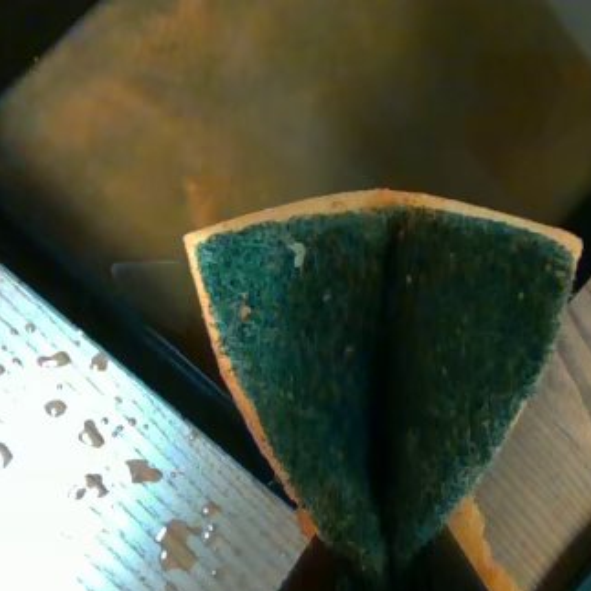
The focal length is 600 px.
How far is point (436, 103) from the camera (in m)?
0.225
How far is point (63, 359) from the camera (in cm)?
20.6
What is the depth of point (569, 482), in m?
0.263
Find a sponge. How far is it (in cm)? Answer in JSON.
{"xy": [383, 295], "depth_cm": 7.9}
